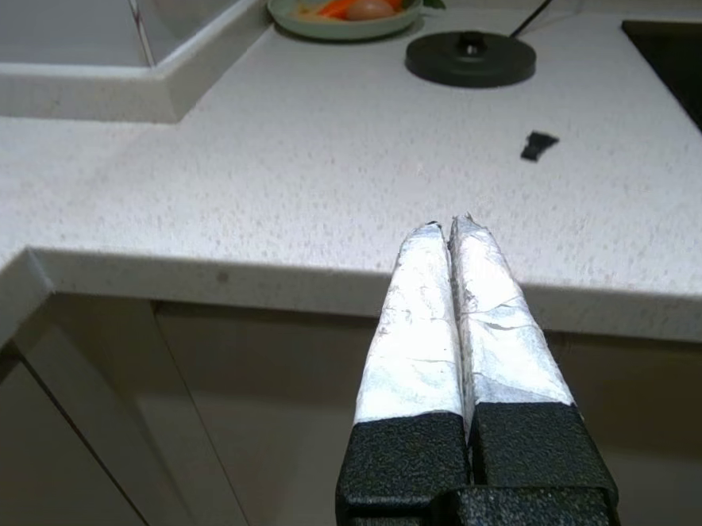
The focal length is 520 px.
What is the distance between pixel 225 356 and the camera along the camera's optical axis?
0.42 meters

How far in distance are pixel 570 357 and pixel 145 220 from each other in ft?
1.00

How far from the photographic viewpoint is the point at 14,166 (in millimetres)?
426

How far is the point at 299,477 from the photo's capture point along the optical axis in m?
0.54

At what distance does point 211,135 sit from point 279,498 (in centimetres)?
39.4

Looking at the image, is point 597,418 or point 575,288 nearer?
point 575,288

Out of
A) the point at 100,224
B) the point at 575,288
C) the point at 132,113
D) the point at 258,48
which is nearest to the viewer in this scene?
the point at 575,288

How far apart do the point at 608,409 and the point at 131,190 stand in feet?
1.29

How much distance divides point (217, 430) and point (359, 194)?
27.3cm

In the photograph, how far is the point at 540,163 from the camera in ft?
1.30

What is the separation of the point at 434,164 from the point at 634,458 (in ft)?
0.99

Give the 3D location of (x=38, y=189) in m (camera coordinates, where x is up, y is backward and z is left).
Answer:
(0.053, -0.397, 0.225)

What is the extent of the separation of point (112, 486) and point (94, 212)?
10.33 inches

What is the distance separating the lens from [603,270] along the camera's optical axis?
0.978 feet

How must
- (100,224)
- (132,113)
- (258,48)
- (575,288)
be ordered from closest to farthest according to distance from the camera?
(575,288) < (100,224) < (132,113) < (258,48)

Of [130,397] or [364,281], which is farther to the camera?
[130,397]

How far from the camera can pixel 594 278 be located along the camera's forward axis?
292mm

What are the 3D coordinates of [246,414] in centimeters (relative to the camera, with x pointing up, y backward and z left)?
(-13.5, -46.9, 9.1)

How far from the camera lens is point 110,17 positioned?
1.436 ft

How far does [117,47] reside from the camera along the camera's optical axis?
1.485 feet

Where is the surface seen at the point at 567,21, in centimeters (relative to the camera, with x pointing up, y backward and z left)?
(33.0, -67.9, -29.4)

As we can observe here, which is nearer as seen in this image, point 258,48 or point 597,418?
point 597,418

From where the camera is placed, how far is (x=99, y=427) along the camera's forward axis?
457mm
